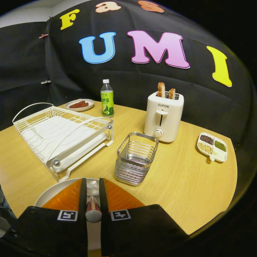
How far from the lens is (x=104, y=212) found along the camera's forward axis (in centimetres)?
6.7

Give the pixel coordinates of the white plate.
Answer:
[51, 193]

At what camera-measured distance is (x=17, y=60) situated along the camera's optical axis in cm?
49.3

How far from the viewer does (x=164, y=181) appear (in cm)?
25.4

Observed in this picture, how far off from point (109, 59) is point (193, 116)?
657 mm

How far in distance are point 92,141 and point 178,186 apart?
0.301 meters

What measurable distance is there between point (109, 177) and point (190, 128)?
47.9 centimetres

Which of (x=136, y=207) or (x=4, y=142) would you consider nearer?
(x=136, y=207)

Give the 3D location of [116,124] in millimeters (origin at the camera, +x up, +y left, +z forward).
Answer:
(24, 53, 529)

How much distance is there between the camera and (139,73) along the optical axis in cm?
63.3

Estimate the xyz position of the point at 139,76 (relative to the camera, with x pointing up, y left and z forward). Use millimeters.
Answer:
(350, -85, 645)

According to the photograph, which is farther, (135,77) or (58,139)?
(135,77)

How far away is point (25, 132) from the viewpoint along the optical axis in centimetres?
37.7

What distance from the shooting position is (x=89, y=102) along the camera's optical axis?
0.743 m

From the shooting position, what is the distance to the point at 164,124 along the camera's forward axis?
37.3cm

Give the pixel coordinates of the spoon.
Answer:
(92, 205)

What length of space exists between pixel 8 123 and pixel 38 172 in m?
0.942

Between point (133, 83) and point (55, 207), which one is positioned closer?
point (55, 207)

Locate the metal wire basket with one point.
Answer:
[135,159]

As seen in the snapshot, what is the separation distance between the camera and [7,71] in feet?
1.528

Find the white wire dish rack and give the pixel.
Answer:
(62, 137)
